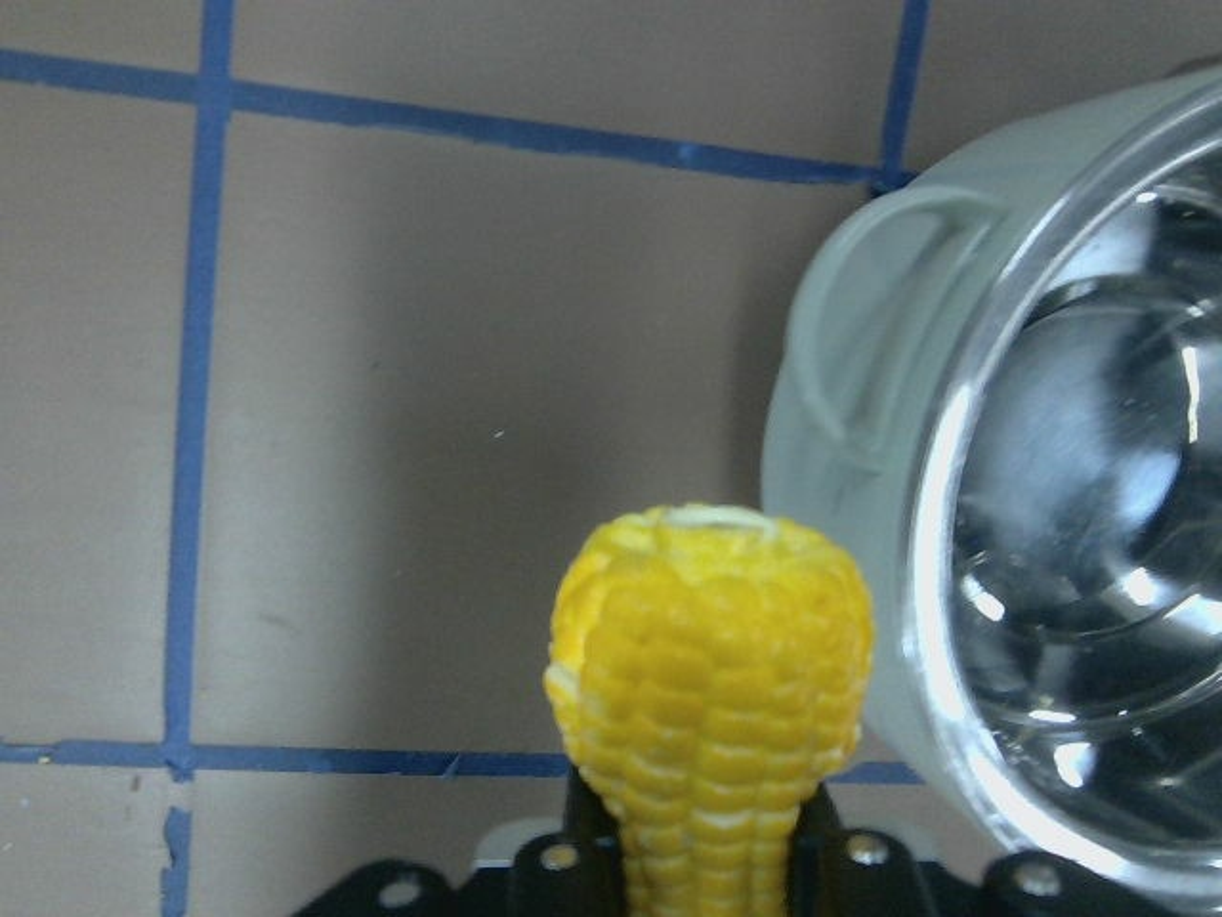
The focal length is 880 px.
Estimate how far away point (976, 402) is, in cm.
22.4
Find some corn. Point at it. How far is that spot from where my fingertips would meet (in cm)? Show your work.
Where the fingertips would meet: pixel (684, 778), depth ≈ 16.0 cm
Corn: pixel (707, 677), depth ≈ 12.0 cm
Ahead = object depth − fingertip depth = 12.0 − 16.0 = -4.0 cm
Right of the fingertips ≈ 0.0 cm
Down from the fingertips ≈ -2.9 cm
Straight-line distance = √(ahead² + right² + down²) = √((-4.0)² + 0.0² + (-2.9)²) = 4.9 cm
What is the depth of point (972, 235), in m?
0.236
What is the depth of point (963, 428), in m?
0.223
